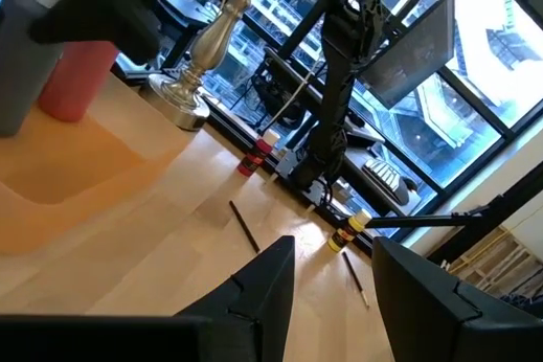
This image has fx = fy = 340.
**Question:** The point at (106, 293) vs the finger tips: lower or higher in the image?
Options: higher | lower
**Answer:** lower

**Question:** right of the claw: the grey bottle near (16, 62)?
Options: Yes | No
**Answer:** No

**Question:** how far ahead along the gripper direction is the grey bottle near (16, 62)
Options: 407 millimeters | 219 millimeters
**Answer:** 219 millimeters

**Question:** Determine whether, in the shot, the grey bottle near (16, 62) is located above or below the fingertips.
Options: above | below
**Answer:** above

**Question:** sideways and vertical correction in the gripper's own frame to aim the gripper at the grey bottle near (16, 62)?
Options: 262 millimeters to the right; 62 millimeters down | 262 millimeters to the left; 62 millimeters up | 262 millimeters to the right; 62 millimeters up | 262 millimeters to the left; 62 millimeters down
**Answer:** 262 millimeters to the left; 62 millimeters up

